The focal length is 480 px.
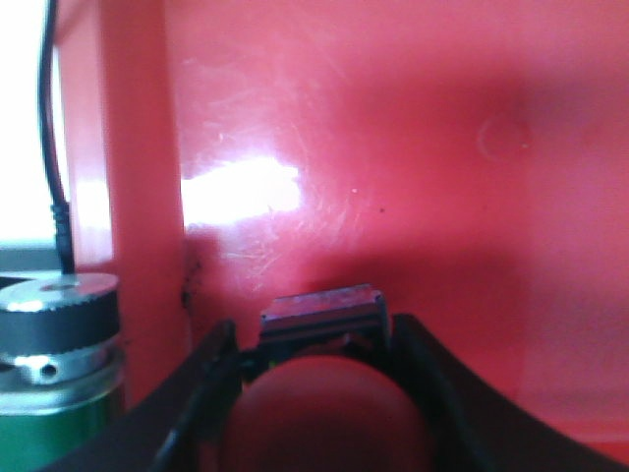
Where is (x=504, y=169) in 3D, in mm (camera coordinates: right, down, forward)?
(66, -19, 166)

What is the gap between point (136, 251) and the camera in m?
0.15

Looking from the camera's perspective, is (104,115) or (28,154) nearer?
(104,115)

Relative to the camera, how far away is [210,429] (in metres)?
0.08

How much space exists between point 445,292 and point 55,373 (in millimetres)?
122

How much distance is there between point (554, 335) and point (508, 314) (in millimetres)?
18

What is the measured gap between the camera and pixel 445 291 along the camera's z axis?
0.17 metres

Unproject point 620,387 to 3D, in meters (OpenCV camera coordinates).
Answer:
(0.110, 0.058, 0.173)

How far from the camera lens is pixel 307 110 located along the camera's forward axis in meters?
0.17

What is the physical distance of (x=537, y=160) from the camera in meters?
0.17

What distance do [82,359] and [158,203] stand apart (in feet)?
0.21

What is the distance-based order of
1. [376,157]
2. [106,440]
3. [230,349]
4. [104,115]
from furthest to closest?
[376,157] → [104,115] → [230,349] → [106,440]

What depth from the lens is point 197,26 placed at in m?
0.17

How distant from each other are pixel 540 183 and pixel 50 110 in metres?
0.17

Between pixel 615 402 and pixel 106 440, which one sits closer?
pixel 106 440

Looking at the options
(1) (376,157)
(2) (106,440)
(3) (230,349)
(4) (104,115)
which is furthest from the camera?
(1) (376,157)

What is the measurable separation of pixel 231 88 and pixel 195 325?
8.6 cm

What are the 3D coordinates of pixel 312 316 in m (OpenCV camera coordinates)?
(0.000, 0.022, 0.117)

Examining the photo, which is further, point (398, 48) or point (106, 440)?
point (398, 48)

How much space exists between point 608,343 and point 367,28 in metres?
0.14

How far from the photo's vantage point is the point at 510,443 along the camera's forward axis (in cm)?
6.5

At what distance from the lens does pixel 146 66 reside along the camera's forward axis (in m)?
0.16

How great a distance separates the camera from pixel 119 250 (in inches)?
5.86
